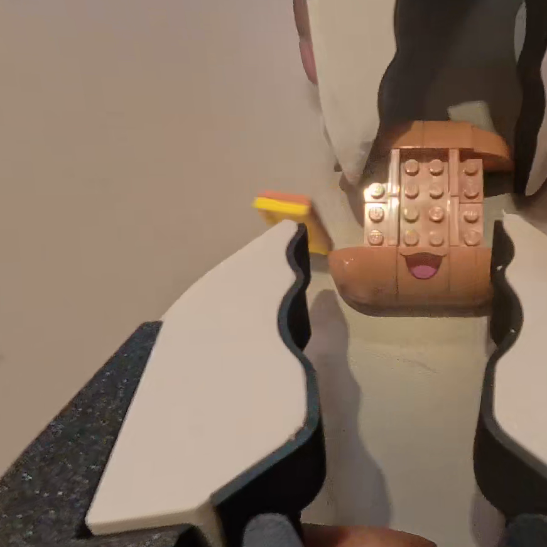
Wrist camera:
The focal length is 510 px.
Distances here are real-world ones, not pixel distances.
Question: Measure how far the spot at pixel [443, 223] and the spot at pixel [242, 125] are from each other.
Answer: approximately 94 mm

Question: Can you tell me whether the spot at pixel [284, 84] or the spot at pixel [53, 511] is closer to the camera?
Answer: the spot at pixel [53, 511]

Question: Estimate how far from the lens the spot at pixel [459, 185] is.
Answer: approximately 151 mm

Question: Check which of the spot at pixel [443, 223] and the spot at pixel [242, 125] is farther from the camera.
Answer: the spot at pixel [242, 125]

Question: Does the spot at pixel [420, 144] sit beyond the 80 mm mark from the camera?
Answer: yep

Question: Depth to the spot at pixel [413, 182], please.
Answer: approximately 155 mm

